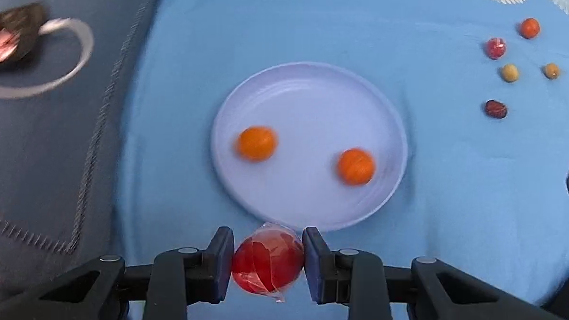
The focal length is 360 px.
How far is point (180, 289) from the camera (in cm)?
8.1
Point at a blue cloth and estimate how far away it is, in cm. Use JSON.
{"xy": [480, 200], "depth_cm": 33.8}
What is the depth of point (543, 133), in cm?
38.0
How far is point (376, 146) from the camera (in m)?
0.363
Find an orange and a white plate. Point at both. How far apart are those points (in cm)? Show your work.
Orange: pixel (355, 163), depth ≈ 33.3 cm
White plate: pixel (321, 109), depth ≈ 38.7 cm
Difference in the image plane ≈ 6.3 cm
Depth difference = 38.7 - 33.3 = 5.4 cm
Distance = sqrt(difference in the image plane^2 + depth difference^2) = sqrt(6.3^2 + 5.4^2) = 8.3 cm
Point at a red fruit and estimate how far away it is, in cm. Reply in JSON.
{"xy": [496, 47], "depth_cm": 42.8}
